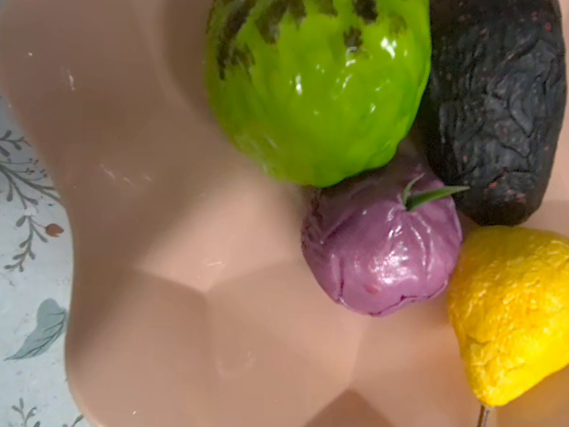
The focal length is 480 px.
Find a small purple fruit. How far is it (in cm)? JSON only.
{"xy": [383, 226], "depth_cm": 15.8}
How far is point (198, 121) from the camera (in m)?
0.180
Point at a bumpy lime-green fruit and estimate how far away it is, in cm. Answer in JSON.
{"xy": [316, 30], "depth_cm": 12.7}
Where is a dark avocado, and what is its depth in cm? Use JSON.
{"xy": [491, 114], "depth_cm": 16.3}
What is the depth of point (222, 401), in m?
0.164
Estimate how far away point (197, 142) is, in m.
0.181
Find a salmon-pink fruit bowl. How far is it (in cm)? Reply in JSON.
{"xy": [217, 351], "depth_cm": 17.1}
